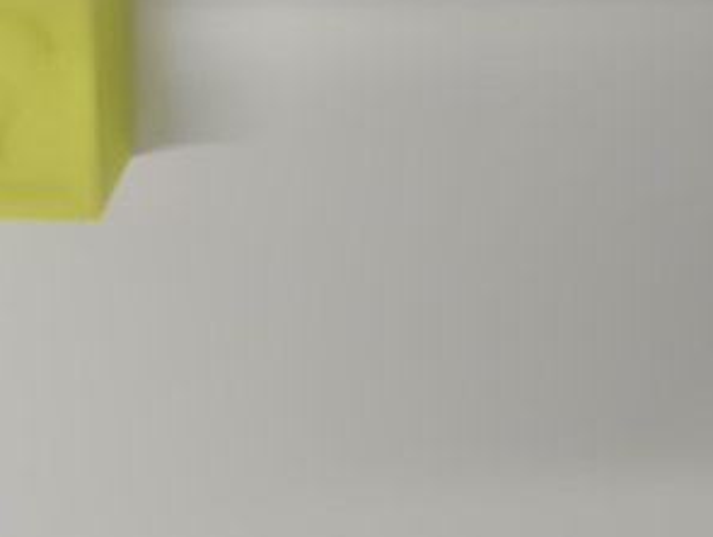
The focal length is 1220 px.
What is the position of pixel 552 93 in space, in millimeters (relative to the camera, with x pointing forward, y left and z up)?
(324, -52, 47)

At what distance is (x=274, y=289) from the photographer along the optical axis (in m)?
0.340

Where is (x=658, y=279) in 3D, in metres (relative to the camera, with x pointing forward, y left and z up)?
(0.343, -0.084, -0.003)

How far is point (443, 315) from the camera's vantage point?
345mm

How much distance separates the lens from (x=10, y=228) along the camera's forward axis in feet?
1.084

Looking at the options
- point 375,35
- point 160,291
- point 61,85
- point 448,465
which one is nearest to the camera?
point 61,85

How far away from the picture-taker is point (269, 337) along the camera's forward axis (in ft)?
1.132

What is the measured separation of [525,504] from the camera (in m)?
0.366

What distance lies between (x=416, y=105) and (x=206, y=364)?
0.095 m

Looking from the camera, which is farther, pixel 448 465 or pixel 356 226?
pixel 448 465

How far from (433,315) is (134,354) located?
0.279ft

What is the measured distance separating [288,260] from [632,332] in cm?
9.9

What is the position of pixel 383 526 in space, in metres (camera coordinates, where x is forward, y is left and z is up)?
(0.367, -0.008, -0.076)

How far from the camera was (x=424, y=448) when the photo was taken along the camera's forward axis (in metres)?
0.359

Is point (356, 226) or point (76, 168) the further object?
point (356, 226)

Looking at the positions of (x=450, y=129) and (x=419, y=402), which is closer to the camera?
(x=450, y=129)

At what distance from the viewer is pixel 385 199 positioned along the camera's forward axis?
1.090 ft

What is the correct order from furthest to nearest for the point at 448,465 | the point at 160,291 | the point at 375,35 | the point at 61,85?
the point at 448,465, the point at 160,291, the point at 375,35, the point at 61,85

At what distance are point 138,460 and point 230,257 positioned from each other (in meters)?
0.068

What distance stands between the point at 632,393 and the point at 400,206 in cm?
8.8

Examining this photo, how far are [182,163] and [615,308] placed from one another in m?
0.127

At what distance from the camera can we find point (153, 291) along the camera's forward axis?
0.339m

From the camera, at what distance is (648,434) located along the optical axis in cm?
36.0
